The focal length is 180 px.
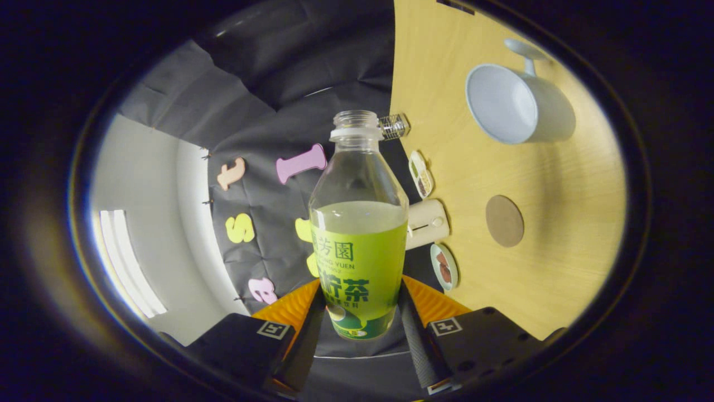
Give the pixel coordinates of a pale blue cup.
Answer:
[516,106]

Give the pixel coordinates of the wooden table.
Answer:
(558, 223)

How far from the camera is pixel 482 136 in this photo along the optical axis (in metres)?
0.263

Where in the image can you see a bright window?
(126,257)

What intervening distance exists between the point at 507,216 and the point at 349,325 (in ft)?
1.072

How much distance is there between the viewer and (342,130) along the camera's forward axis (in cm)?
9.5

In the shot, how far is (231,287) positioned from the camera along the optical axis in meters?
0.963

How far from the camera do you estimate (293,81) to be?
0.719 metres

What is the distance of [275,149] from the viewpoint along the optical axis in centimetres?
90.5

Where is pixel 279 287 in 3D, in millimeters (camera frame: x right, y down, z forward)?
(-484, 553, 862)

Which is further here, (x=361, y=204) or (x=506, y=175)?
(x=506, y=175)

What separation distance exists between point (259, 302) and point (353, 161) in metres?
1.309

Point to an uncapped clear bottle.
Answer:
(357,223)

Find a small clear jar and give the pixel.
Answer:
[394,127]

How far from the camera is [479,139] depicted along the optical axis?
277mm

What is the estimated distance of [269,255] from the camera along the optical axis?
886mm

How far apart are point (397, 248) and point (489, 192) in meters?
0.325

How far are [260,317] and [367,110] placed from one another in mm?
995

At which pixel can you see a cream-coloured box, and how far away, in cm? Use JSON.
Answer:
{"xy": [427, 223], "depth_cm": 47.3}

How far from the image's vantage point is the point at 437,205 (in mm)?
477

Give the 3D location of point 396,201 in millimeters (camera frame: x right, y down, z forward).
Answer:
(18, -2, 94)

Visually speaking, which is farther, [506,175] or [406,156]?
[406,156]

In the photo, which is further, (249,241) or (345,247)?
(249,241)
